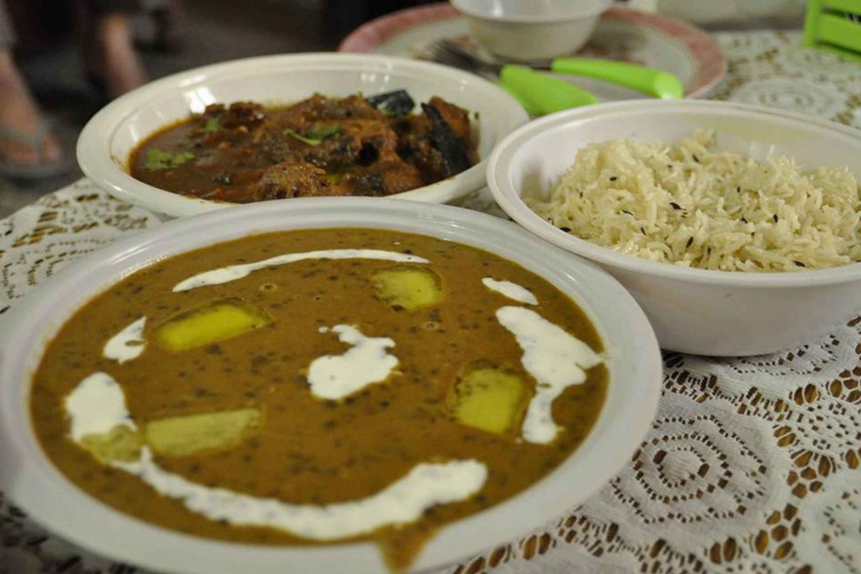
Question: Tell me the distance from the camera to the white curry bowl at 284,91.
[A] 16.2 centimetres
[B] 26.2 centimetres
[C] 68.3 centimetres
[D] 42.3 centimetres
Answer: [C]

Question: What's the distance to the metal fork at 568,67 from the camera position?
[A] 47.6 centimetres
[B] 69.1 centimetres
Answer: [B]

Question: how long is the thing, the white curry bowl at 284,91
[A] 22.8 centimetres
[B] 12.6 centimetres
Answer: [A]

